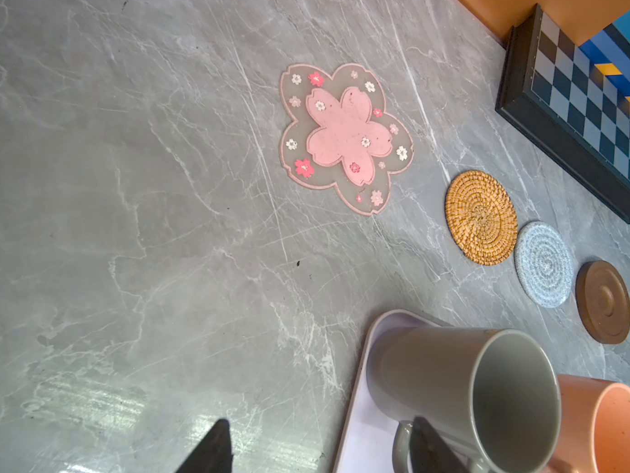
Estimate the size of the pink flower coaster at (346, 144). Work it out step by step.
True size ≈ 14.6 cm
Edges: (346, 64), (346, 204)
Size in the image = 204 - 64 = 140 px
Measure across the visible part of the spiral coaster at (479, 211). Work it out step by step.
True size ≈ 10.7 cm
Edges: (462, 173), (500, 261)
Size in the image = √((500 - 462)² + (261 - 173)²) = 96 px
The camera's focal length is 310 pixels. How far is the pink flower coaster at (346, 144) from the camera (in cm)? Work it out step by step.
Depth = focal length · true size / size in the image = 310 · 14.6 / 140 = 32.3 cm
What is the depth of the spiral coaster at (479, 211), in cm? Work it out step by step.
Depth = focal length · true size / size in the image = 310 · 10.7 / 96 = 34.6 cm
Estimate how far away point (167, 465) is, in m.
0.21
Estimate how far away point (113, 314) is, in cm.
21.2
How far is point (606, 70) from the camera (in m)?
0.47
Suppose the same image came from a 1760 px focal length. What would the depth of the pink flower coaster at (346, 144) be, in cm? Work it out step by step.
Depth = focal length · true size / size in the image = 1760 · 14.6 / 140 = 183.5 cm
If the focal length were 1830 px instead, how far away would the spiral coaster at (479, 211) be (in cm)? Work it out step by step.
Depth = focal length · true size / size in the image = 1830 · 10.7 / 96 = 204.0 cm
